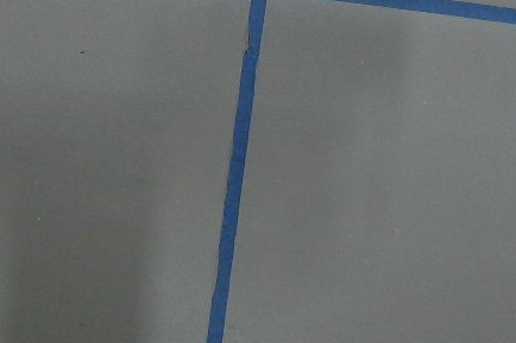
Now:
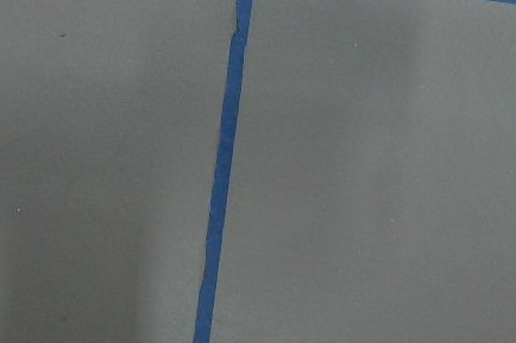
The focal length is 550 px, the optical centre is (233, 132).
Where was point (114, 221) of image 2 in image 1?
[130, 230]
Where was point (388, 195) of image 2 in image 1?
[393, 206]
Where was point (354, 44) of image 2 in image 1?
[361, 61]
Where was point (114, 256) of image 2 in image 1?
[130, 264]
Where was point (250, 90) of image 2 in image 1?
[261, 105]
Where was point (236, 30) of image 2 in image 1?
[247, 47]
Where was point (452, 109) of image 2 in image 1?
[454, 124]
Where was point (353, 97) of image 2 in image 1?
[360, 112]
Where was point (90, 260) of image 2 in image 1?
[107, 267]
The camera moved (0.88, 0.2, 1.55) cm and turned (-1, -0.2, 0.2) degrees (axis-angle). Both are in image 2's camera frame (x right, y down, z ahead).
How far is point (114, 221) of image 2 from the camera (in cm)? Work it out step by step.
Match in image 1: (130, 230)
Lens distortion: small
Without the rotation = (130, 230) rotated by (1, 0.2, -0.2) degrees = (133, 220)
Parallax in x = 133 − 114 = 19 px
Pixels from centre = 133 − 233 = -100 px
Depth = (focal length × move right − pixels from centre × move ahead) ÷ parallax = (550 × 0.88 − (-100) × 1.55) ÷ 19 = (484 − (-155)) ÷ 19 = 639 ÷ 19 = 33.6 cm
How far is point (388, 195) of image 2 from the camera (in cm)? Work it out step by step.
Match in image 1: (393, 206)
Lens distortion: small
Without the rotation = (393, 206) rotated by (1, 0.2, -0.2) degrees = (395, 196)
Parallax in x = 395 − 388 = 7 px, too small to triangulate
Depth ≈ 34.3 cm
